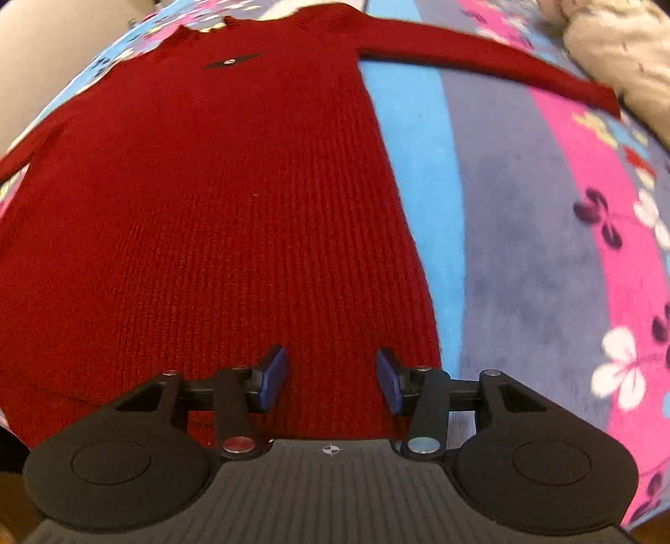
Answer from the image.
From where the camera stands, is point column 136, row 47 or point column 413, row 44 closer?
A) point column 136, row 47
B) point column 413, row 44
B) point column 413, row 44

Does the gap between the lens and point column 504, row 74 exceed 0.7 m?
A) Yes
B) No
B) No

Does the gap between the lens and point column 112, row 241 exceed 0.3 m?
A) No
B) Yes
A) No

Is point column 521, row 96 farther from the camera than point column 547, row 478, or is it the other way around?
A) point column 547, row 478
B) point column 521, row 96
B) point column 521, row 96

Is the camera more than 0.15 m away from point column 471, row 133?
A) No
B) Yes
B) Yes

Please estimate how far point column 521, row 96 lies from point column 547, row 478.
A) 0.245 m
B) 0.153 m
C) 0.392 m
D) 0.628 m
C) 0.392 m

